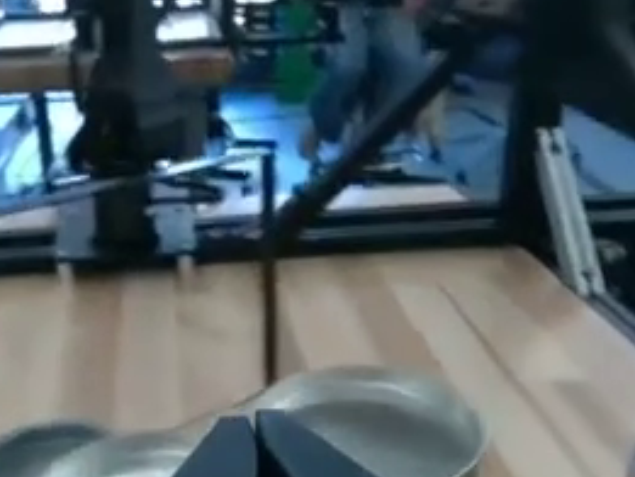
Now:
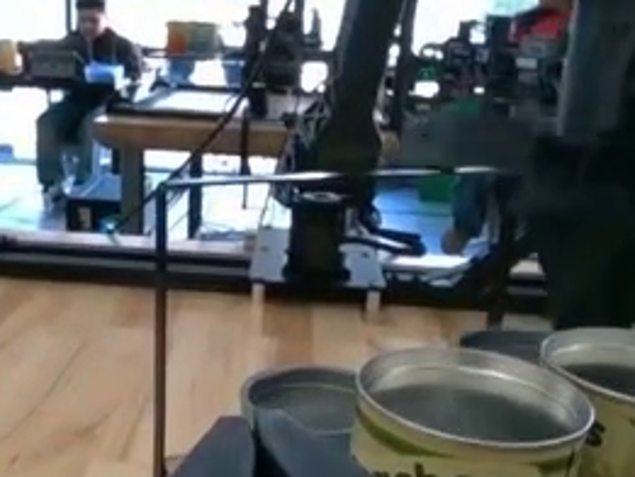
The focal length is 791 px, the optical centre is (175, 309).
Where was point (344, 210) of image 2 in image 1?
[150, 167]
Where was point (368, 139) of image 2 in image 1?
[152, 98]
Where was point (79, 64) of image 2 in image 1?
out of view
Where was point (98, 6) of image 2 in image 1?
out of view
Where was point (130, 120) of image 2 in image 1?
out of view
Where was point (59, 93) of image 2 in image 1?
out of view
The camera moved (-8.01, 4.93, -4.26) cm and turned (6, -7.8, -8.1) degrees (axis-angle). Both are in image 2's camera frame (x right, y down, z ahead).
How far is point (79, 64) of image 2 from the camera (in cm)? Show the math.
Match in image 1: out of view, so can't triangulate
Estimated depth ≈ 360.6 cm
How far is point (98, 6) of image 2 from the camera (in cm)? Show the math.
Match in image 1: out of view, so can't triangulate
Estimated depth ≈ 361.6 cm
